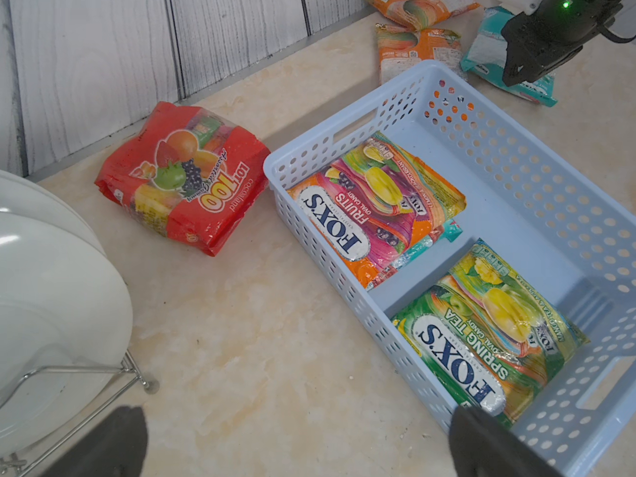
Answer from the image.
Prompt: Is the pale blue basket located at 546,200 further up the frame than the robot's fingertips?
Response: Yes.

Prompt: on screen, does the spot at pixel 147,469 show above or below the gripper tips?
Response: In the photo, the spot at pixel 147,469 is below the gripper tips.

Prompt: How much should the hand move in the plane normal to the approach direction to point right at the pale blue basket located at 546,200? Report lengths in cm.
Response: Move the gripper 27.7 cm right and 5.0 cm down.

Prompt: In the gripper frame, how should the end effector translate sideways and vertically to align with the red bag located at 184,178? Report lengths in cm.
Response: The alignment correction needed for the red bag located at 184,178 in the end effector's frame is 10.9 cm left and 3.1 cm down.

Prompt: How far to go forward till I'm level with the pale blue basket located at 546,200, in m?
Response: 0.264 m along the approach axis.

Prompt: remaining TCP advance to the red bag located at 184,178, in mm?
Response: Approximately 277 mm.

